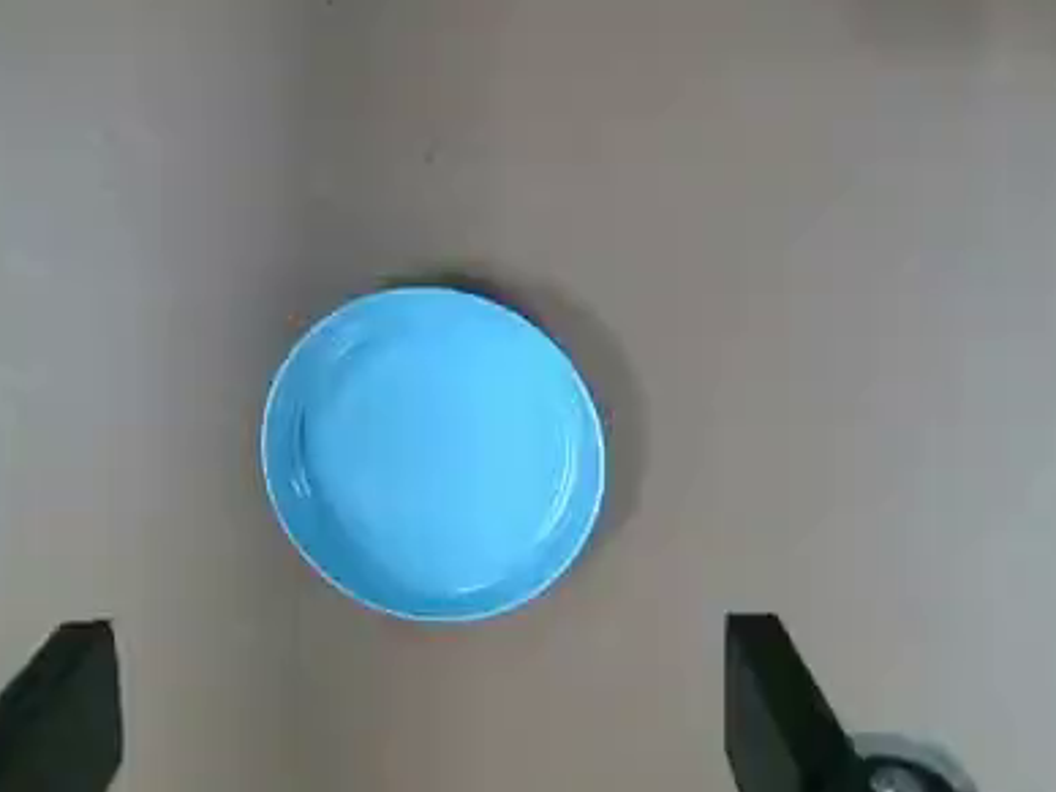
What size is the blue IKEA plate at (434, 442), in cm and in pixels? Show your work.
Actual size ~ 19.7 cm
Opposite edges: (262, 454), (602, 454)
Size in the image = 602 - 262 = 340 px
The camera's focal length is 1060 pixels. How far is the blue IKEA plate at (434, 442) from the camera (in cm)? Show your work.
Depth = focal length * actual size / size in the image = 1060 * 19.7 / 340 = 61.4 cm
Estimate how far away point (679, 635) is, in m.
0.614
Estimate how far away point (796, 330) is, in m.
0.576
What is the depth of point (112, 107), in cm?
61.8
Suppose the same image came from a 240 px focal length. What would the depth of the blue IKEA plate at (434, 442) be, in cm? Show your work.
Depth = focal length * actual size / size in the image = 240 * 19.7 / 340 = 13.9 cm
